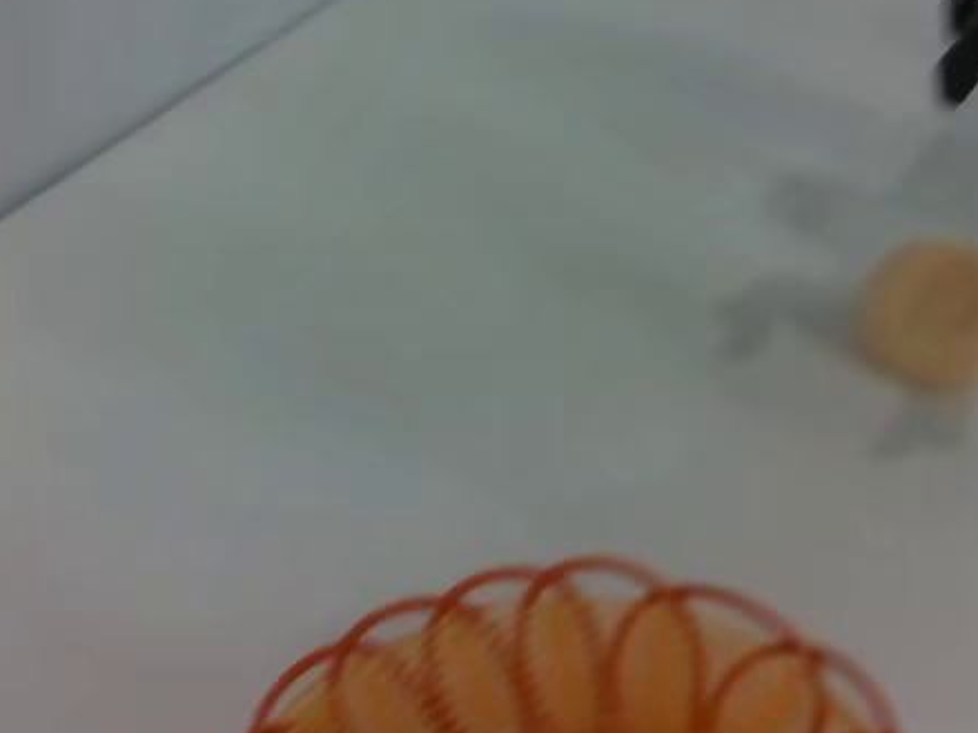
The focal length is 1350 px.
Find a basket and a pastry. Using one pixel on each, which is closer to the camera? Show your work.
Basket: pixel (578, 716), depth ≈ 38.8 cm
Pastry: pixel (934, 315), depth ≈ 53.6 cm
Depths: 38.8 < 53.6
Closer to the camera: basket
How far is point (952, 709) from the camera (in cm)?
42.4
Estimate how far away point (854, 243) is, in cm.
63.3
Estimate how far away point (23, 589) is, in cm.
42.9
